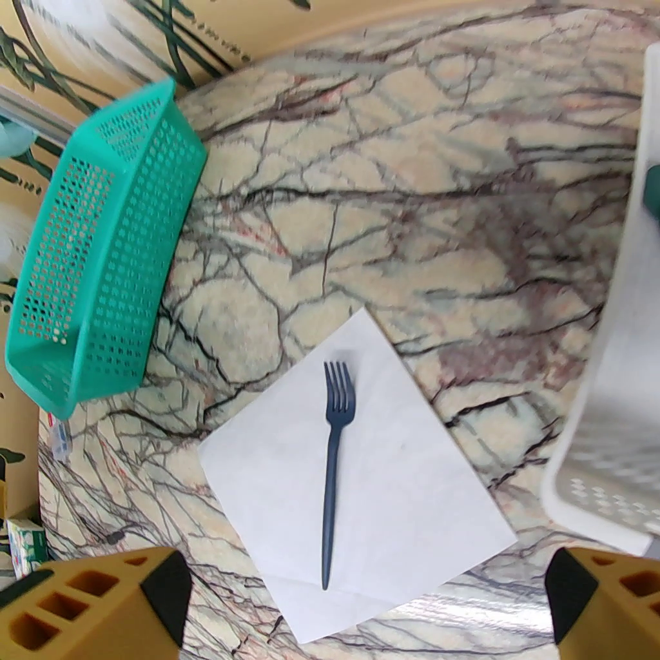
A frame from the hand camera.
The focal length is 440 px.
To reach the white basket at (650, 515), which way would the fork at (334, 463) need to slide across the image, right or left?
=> right
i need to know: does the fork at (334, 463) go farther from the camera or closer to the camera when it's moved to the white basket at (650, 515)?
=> closer
